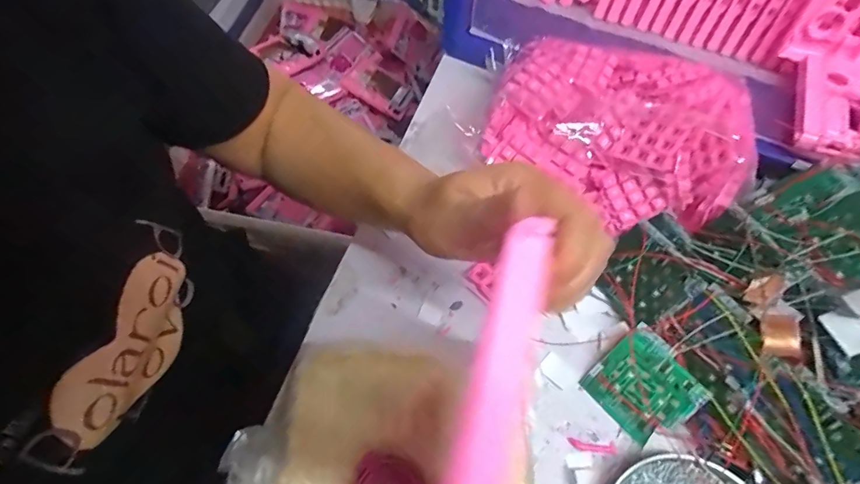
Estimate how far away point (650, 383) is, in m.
0.353
